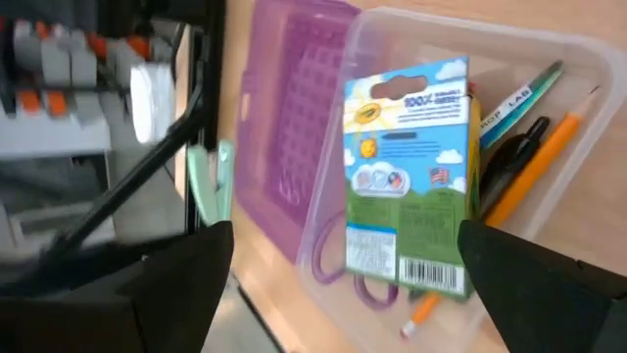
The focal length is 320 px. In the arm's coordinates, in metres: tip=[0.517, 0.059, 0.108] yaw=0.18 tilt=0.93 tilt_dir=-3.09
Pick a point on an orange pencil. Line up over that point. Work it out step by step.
Orange pencil: at (551, 149)
Spot straight below the gripper: (451, 196)
Error right in the picture ≈ 0.024 m
Error up in the picture ≈ 0.022 m
Picture right, in the arm's axes = (cos(yaw), sin(yaw)) = (cos(0.18), sin(0.18)) = (0.984, 0.179)
Picture up, in the arm's axes = (-sin(yaw), cos(yaw)) = (-0.179, 0.984)
Move = error right * picture right + error up * picture up = 0.024 * (0.984, 0.179) + 0.022 * (-0.179, 0.984) = (0.020, 0.026) m
New position = tip + move = (0.517, 0.059) + (0.020, 0.026) = (0.537, 0.085) m
Length of the move = sqrt(0.020^2 + 0.026^2) = 0.033 m
Lined up before moving (within 0.02 m)? 0.033 >= 0.02, so no
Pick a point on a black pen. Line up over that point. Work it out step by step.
Black pen: at (509, 147)
Spot straight below the gripper: (451, 196)
Error right in the picture ≈ 0.008 m
Error up in the picture ≈ 0.021 m
Picture right, in the arm's axes = (cos(yaw), sin(yaw)) = (cos(0.18), sin(0.18)) = (0.984, 0.179)
Picture up, in the arm's axes = (-sin(yaw), cos(yaw)) = (-0.179, 0.984)
Move = error right * picture right + error up * picture up = 0.008 * (0.984, 0.179) + 0.021 * (-0.179, 0.984) = (0.004, 0.022) m
New position = tip + move = (0.517, 0.059) + (0.004, 0.022) = (0.521, 0.081) m
Length of the move = sqrt(0.004^2 + 0.022^2) = 0.022 m
Lined up before moving (within 0.02 m)? 0.022 >= 0.02, so no
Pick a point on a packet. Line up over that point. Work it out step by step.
Packet: at (411, 176)
Spot straight below the gripper: (451, 196)
Error right in the picture ≈ -0.021 m
Error up in the picture ≈ 0.006 m
Picture right, in the arm's axes = (cos(yaw), sin(yaw)) = (cos(0.18), sin(0.18)) = (0.984, 0.179)
Picture up, in the arm's axes = (-sin(yaw), cos(yaw)) = (-0.179, 0.984)
Move = error right * picture right + error up * picture up = -0.021 * (0.984, 0.179) + 0.006 * (-0.179, 0.984) = (-0.022, 0.002) m
New position = tip + move = (0.517, 0.059) + (-0.022, 0.002) = (0.495, 0.061) m
Length of the move = sqrt((-0.022)^2 + 0.002^2) = 0.022 m
Lined up before moving (within 0.02 m)? 0.022 >= 0.02, so no
